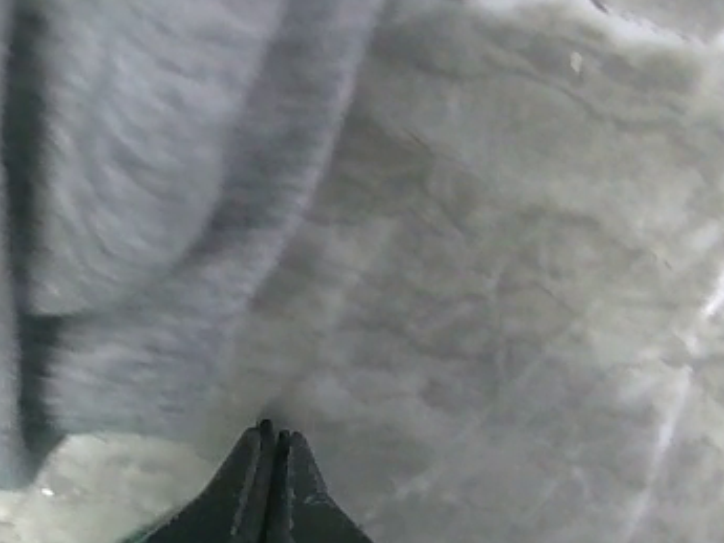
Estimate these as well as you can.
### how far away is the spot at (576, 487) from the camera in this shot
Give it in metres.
0.160 m

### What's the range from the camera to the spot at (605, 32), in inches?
5.5 in

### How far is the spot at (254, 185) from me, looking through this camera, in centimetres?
9.3 cm

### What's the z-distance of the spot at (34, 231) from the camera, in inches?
3.1 in

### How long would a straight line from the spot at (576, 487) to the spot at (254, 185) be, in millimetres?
100 mm

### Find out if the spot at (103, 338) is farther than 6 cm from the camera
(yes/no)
Yes

